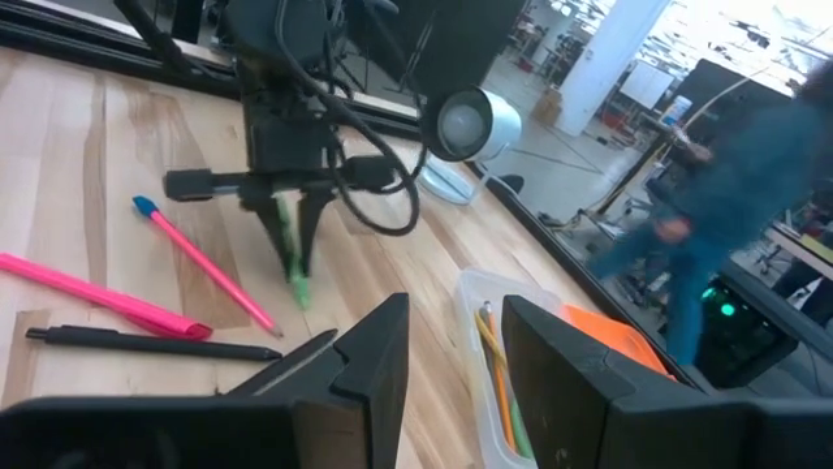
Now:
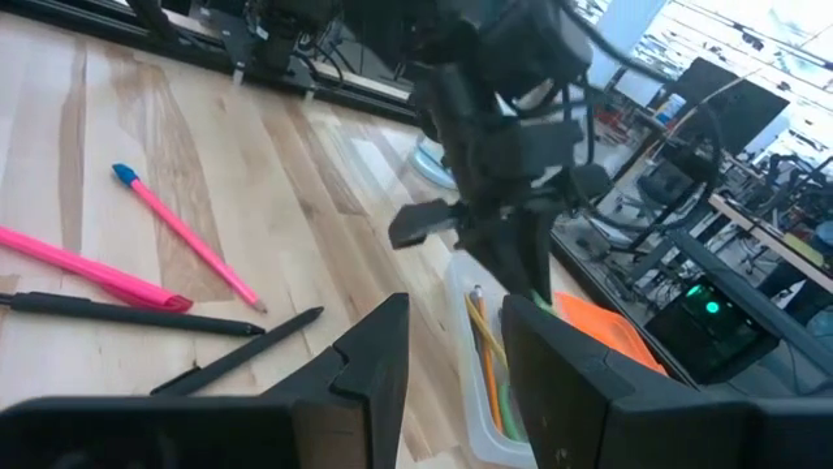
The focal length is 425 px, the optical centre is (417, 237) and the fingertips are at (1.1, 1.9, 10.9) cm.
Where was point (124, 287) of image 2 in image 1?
[148, 317]
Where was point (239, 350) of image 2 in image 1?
[259, 375]
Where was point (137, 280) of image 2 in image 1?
[159, 310]
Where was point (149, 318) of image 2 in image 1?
[172, 347]
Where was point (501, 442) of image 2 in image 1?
[514, 460]
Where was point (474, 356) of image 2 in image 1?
[485, 373]
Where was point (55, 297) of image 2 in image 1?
[85, 330]
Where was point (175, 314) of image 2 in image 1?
[196, 342]
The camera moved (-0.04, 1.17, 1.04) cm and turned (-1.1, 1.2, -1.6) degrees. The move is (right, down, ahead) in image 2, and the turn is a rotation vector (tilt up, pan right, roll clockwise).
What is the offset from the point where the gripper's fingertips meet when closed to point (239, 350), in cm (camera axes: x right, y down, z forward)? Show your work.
Same point in image 1: (259, 375)
Lens distortion: small
With the camera's turn undone = (259, 375) rotated by (1.1, -1.2, 1.6) degrees = (246, 363)
Shift in y = 363 − 350 = 13 px
Pixels from centre = 363 − 237 = 126 px
Depth = (focal length × move down − pixels from centre × move ahead) / shift = (425 × 1.17 − 126 × 1.04) / 13 = (497.25 − 131.04) / 13 = 366.21 / 13 = 28.2 cm
Right of the camera = (x − centre x) × depth / focal length = (239 − 417) × 28.2 / 425 = -11.8 cm
Down from the camera = (y − centre y) × depth / focal length = (350 − 237) × 28.2 / 425 = 7.5 cm
Offset = (right, down, depth) − fingertips = (-11.8, 7.5, 28.2) − (1.1, 1.9, 10.9) = (-12.9, 5.6, 17.3) cm
Would closing now pinch that exact spot? no
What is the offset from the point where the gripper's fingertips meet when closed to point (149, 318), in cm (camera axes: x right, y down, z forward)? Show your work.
Same point in image 1: (172, 347)
Lens distortion: small
With the camera's turn undone = (172, 347) rotated by (1.1, -1.2, 1.6) degrees = (158, 333)
Shift in y = 333 − 318 = 15 px
Pixels from centre = 333 − 237 = 96 px
Depth = (focal length × move down − pixels from centre × move ahead) / shift = (425 × 1.17 − 96 × 1.04) / 15 = (497.25 − 99.84) / 15 = 397.41 / 15 = 26.5 cm
Right of the camera ≈ -16.9 cm
Down from the camera ≈ 5.1 cm
Offset = (right, down, depth) − fingertips = (-16.9, 5.1, 26.5) − (1.1, 1.9, 10.9) = (-18.0, 3.2, 15.6) cm
Would closing now pinch that exact spot? no
